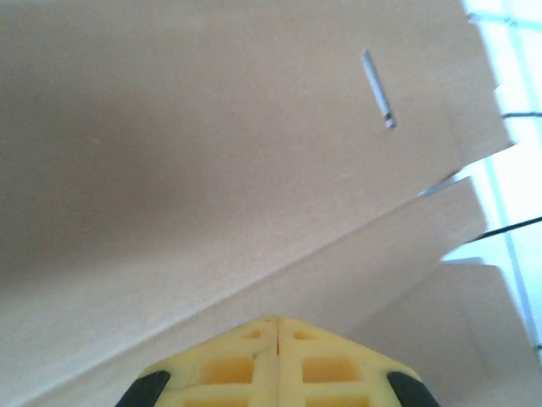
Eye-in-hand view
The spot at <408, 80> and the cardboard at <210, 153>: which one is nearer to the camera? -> The cardboard at <210, 153> is closer.
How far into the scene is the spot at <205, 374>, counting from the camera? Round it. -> 0.07 metres, roughly.
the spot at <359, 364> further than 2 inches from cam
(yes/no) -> yes
